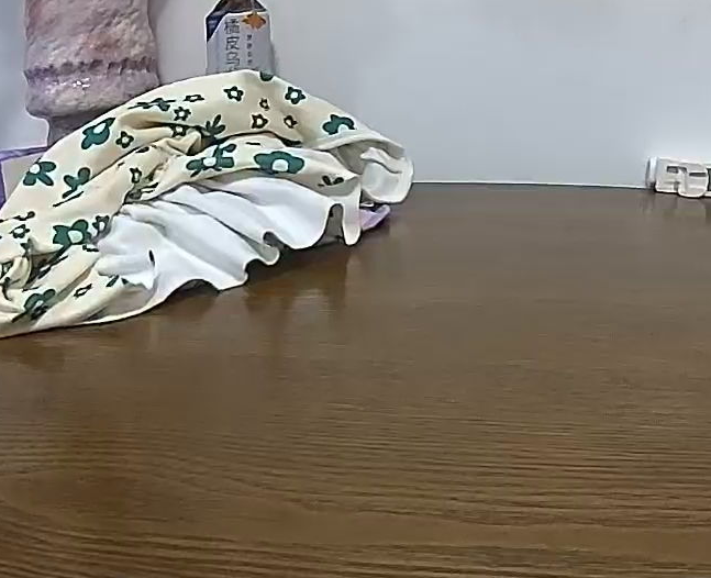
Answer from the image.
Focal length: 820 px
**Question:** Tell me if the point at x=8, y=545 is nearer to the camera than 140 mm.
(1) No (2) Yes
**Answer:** (1)

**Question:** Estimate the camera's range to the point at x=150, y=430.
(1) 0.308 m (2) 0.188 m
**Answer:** (1)

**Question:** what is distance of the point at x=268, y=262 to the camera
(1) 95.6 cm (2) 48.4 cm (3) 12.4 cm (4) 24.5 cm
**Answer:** (2)

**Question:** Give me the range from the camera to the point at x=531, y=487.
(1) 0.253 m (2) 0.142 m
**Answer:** (1)

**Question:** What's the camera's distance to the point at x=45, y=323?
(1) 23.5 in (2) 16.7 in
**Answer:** (2)

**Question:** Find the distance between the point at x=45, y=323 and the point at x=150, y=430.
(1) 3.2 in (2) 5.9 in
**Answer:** (2)

